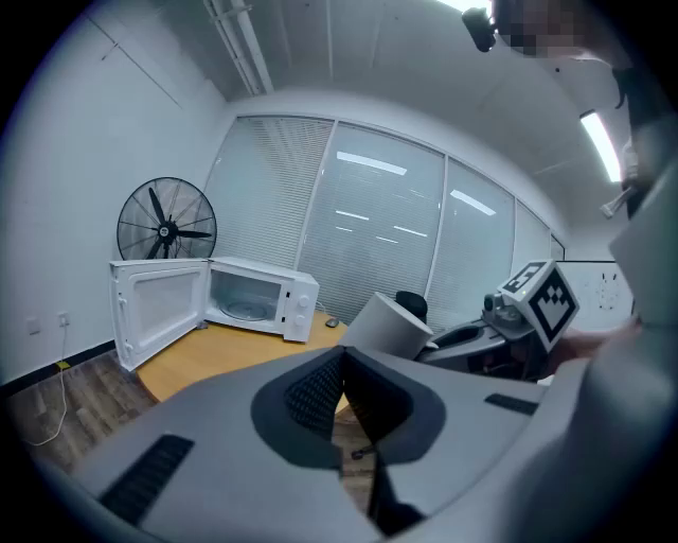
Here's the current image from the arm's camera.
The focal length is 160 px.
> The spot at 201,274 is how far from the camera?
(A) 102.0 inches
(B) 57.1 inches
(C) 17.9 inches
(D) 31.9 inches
C
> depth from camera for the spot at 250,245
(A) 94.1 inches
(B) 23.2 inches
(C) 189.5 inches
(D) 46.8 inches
D
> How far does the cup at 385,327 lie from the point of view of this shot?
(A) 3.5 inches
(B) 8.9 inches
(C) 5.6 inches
C
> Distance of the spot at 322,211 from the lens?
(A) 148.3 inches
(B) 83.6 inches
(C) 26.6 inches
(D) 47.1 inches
D
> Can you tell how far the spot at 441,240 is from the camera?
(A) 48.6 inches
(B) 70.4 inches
A
